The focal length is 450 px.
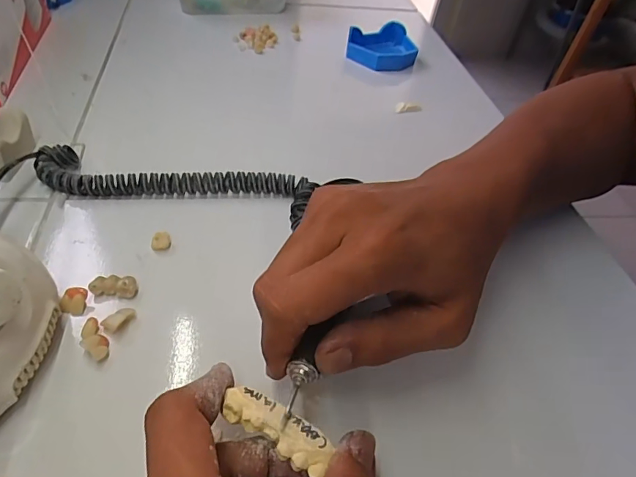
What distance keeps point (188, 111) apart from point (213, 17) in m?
0.130

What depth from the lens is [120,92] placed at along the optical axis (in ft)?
1.938

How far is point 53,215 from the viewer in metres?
0.298

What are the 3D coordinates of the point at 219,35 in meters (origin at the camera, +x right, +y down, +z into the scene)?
(-0.129, -0.265, 0.574)

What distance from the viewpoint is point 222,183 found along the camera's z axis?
329 mm

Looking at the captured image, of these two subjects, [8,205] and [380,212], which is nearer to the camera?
[380,212]

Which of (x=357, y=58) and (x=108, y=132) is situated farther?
(x=108, y=132)

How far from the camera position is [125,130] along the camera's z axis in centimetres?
62.0

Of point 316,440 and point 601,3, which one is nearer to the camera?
point 316,440

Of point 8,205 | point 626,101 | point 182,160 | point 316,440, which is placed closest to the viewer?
point 316,440

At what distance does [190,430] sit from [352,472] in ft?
0.220

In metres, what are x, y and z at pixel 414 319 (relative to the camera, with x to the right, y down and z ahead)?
(0.044, 0.037, 0.209)

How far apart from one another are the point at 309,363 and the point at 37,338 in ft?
0.445

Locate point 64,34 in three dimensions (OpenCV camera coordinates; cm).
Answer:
(-28.2, -22.7, 47.8)

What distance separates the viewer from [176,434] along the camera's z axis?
0.153 meters

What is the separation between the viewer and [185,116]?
0.628 m

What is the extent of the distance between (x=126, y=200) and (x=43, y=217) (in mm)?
55

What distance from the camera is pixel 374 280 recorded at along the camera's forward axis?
19.2 centimetres

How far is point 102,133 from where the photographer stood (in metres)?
0.610

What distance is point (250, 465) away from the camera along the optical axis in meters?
0.187

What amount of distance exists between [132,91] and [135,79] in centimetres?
1.8

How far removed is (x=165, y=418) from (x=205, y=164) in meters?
0.555

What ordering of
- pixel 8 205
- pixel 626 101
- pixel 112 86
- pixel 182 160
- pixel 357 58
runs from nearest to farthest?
pixel 8 205
pixel 626 101
pixel 357 58
pixel 112 86
pixel 182 160
